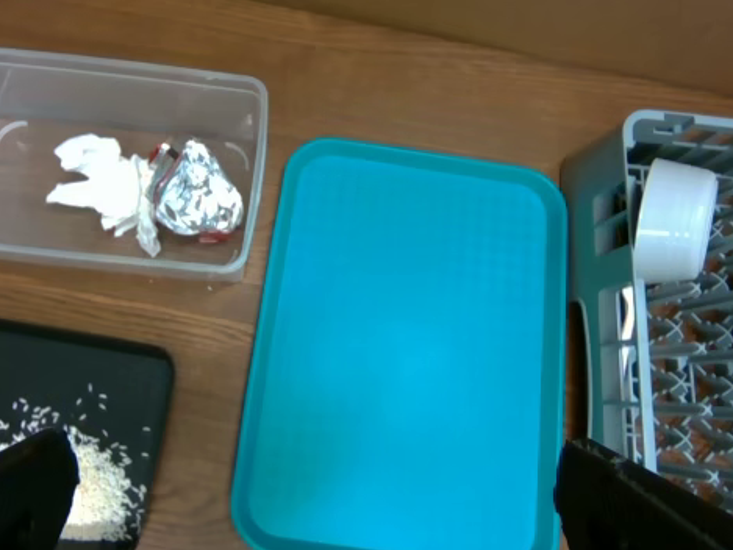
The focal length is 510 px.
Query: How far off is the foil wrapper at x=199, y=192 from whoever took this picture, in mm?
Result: 477 millimeters.
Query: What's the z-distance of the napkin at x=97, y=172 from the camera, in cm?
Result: 46.9 centimeters.
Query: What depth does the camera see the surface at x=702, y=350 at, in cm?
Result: 54.1 centimeters.
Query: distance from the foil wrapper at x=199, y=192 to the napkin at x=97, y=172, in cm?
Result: 10.2 centimeters.
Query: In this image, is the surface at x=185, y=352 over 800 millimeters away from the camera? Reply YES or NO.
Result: NO.
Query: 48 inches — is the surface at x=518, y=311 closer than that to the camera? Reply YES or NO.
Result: YES.
